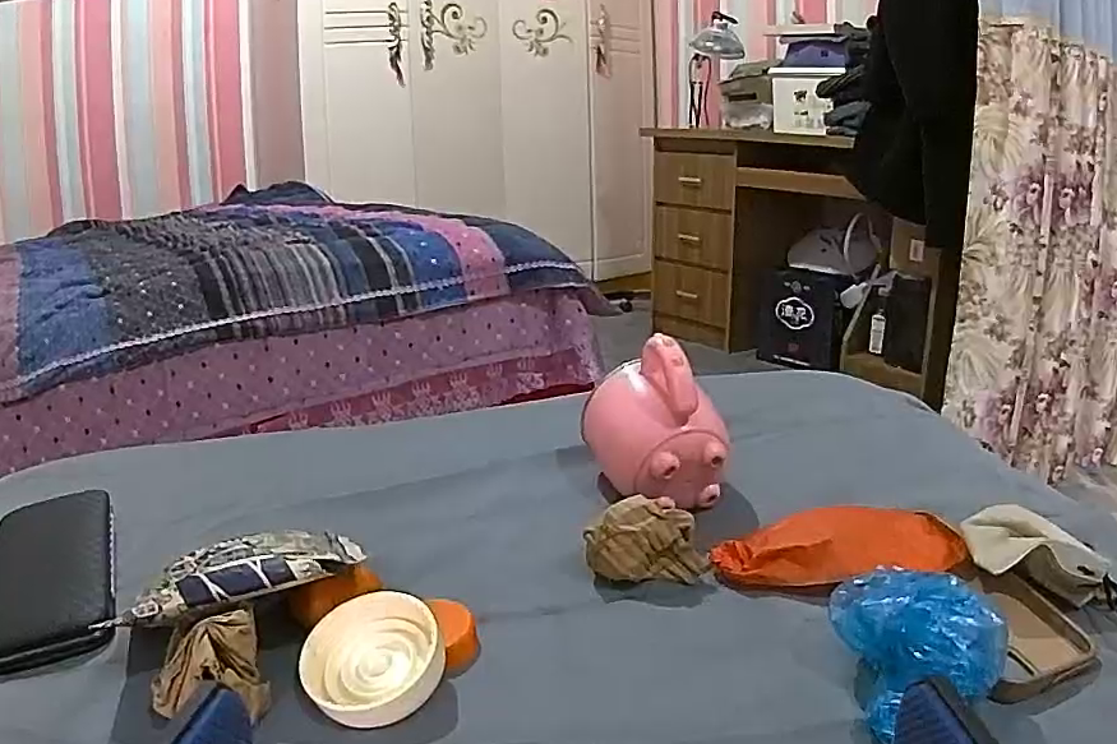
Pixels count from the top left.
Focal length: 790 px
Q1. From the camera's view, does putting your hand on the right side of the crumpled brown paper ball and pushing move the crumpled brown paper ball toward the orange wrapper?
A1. No

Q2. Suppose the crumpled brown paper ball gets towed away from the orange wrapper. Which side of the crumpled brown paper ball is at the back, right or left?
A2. Right

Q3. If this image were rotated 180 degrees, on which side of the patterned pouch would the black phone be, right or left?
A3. Right

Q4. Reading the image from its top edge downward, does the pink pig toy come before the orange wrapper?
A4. Yes

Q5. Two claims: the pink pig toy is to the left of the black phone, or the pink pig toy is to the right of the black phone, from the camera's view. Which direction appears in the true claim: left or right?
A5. Right

